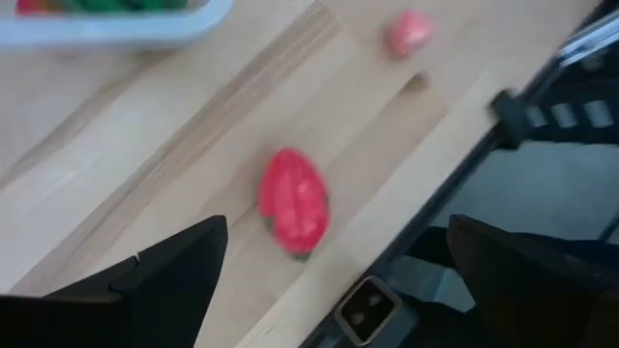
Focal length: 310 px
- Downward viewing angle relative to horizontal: 70 degrees
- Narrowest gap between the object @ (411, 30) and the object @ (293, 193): 0.108 m
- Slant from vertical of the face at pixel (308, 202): 77 degrees
